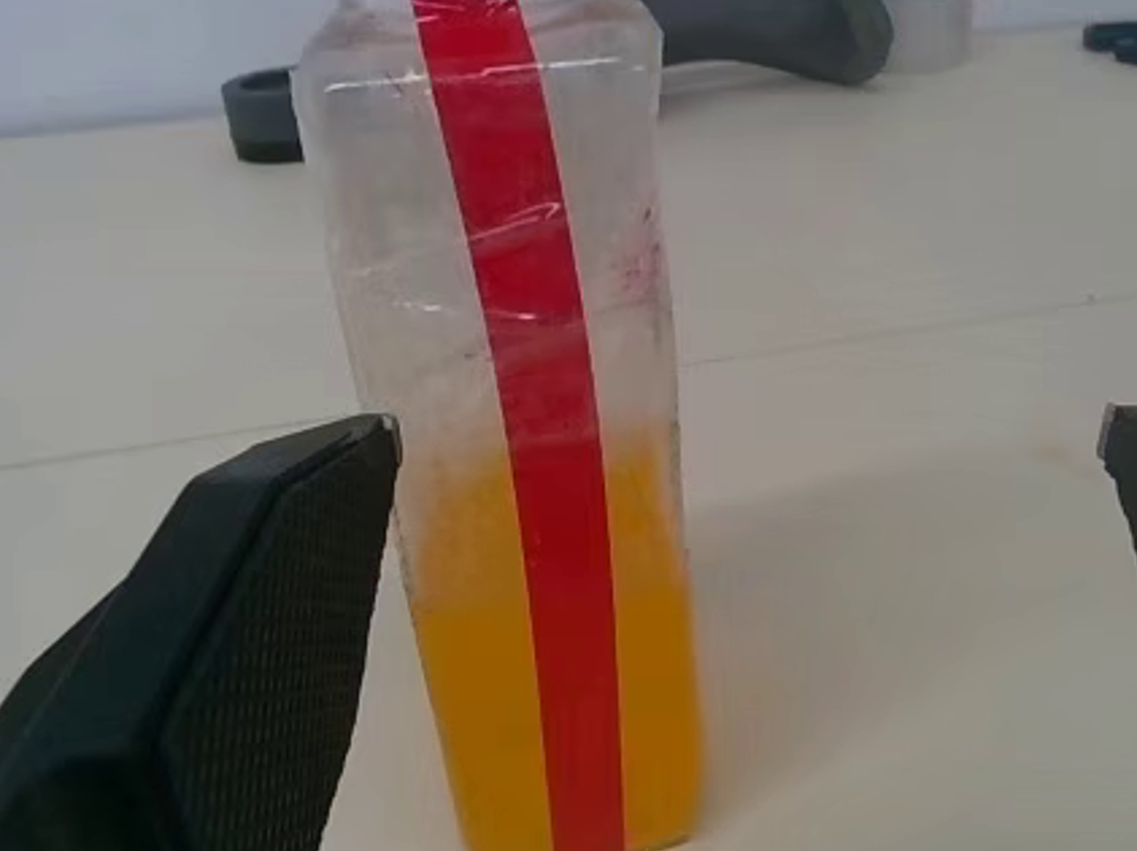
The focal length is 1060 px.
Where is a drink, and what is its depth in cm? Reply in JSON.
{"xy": [479, 649], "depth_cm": 14.6}
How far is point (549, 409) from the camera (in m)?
0.132
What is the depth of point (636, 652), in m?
0.151
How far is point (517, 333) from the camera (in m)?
0.127
